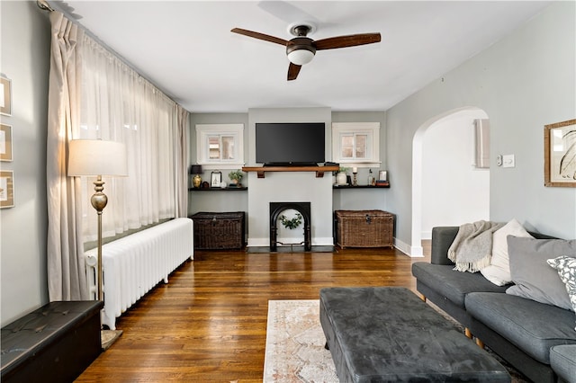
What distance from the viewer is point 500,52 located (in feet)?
8.85

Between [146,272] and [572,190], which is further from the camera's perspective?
[146,272]

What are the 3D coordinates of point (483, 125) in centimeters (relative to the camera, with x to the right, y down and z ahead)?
(383, -129, 541)

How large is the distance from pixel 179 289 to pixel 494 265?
317 cm

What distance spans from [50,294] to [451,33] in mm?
4009

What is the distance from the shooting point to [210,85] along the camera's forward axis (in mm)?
3932

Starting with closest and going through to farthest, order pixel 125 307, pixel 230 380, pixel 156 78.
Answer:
1. pixel 230 380
2. pixel 125 307
3. pixel 156 78

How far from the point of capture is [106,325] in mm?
2414

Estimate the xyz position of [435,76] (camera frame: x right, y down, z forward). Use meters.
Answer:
(1.96, -1.53, 3.69)

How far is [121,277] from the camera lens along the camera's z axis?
2.46m

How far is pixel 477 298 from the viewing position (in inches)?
74.9

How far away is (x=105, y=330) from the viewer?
2354 millimetres

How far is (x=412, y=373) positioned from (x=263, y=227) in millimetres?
4248

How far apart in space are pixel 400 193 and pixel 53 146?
482 cm

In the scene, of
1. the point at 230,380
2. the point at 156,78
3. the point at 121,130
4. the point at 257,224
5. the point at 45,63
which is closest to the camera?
the point at 230,380

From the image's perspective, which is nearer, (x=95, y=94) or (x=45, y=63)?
(x=45, y=63)

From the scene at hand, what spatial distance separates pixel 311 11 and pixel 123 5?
4.79ft

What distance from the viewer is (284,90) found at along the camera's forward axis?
13.7 ft

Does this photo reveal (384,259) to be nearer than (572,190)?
No

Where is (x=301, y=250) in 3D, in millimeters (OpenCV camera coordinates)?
(239, 1078, 5062)

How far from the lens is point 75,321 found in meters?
1.76

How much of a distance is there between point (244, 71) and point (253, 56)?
1.50ft

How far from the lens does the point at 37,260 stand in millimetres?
2016
